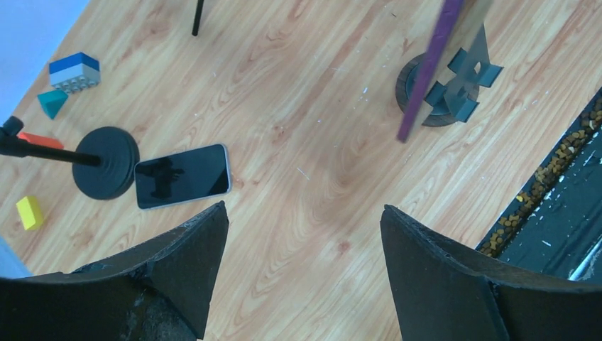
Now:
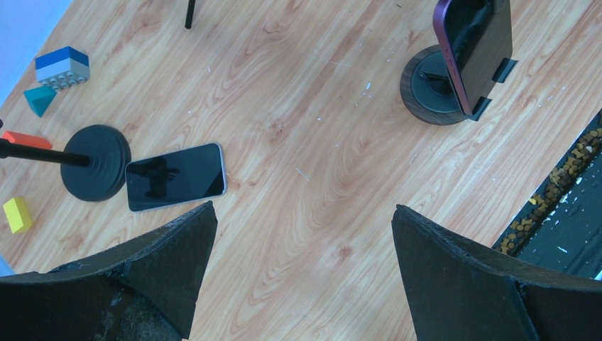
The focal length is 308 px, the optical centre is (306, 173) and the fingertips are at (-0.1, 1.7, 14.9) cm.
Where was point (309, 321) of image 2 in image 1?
[309, 312]
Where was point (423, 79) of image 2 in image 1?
[416, 83]
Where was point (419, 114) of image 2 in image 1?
[413, 116]
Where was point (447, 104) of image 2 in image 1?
[439, 107]
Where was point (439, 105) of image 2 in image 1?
[432, 108]
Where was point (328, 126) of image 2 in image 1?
[327, 127]
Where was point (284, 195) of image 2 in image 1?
[285, 193]
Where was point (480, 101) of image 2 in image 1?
[469, 105]
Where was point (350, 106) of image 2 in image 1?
[348, 109]
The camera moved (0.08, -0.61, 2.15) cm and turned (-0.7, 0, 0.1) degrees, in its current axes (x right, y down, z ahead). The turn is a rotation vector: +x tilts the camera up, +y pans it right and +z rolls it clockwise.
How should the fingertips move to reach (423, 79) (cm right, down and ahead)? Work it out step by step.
In image 1: (416, 83)
Lens distortion: small
With the camera's turn undone = (416, 83) rotated by (0.7, 0, -0.1) degrees = (416, 79)
Parallax in x = 416 - 423 = -7 px, too small to triangulate
Depth ≈ 34.1 cm
Right of the camera = (x - centre x) · depth / focal length = (423 - 306) · 34.1 / 308 = 13.0 cm
Down from the camera = (y - centre y) · depth / focal length = (79 - 173) · 34.1 / 308 = -10.4 cm
Offset = (right, down, depth) - fingertips = (13.0, -10.4, 34.1) - (-0.1, 1.7, 14.9) = (13.1, -12.1, 19.2) cm
Between the fingers? no
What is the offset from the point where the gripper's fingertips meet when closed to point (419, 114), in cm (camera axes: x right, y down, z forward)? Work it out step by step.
In image 1: (413, 116)
Lens distortion: small
With the camera's turn undone = (413, 116) rotated by (0.7, 0, -0.1) degrees = (413, 112)
Parallax in x = 413 - 419 = -6 px, too small to triangulate
Depth ≈ 34.5 cm
Right of the camera = (x - centre x) · depth / focal length = (419 - 306) · 34.5 / 308 = 12.7 cm
Down from the camera = (y - centre y) · depth / focal length = (114 - 173) · 34.5 / 308 = -6.6 cm
Offset = (right, down, depth) - fingertips = (12.7, -6.6, 34.5) - (-0.1, 1.7, 14.9) = (12.8, -8.3, 19.6) cm
Between the fingers? no
